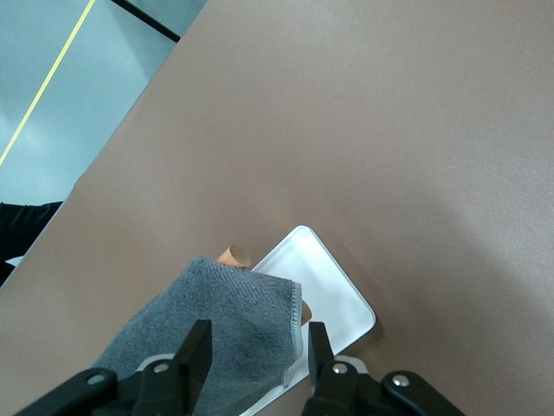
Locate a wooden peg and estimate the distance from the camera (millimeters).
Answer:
(232,256), 184 millimeters

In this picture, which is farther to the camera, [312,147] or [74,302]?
[74,302]

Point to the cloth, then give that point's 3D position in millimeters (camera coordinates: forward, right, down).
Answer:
(222, 325), at (177, -30, 60)

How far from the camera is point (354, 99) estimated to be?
290 mm

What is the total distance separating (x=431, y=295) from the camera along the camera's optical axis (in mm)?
244

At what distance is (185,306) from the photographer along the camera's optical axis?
178mm

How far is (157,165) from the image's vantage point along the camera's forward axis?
422 millimetres

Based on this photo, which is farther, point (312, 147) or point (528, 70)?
point (312, 147)

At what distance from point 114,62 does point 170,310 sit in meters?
2.073

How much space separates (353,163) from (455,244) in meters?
0.102

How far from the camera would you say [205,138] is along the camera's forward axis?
0.380 m

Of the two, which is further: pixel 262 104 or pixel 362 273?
pixel 262 104

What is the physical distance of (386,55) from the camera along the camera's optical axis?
0.279m

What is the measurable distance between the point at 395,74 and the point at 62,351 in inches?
22.69

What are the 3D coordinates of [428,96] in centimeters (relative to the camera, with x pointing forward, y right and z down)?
(25.8, 11.5, -8.9)

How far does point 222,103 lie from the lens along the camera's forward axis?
37.2cm

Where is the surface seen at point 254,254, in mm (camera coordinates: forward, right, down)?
(330, -24, 42)

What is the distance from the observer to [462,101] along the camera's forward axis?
24.5 centimetres

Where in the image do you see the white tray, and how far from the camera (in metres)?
(333,289), 0.279 metres

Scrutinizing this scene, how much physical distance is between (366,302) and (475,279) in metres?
0.080
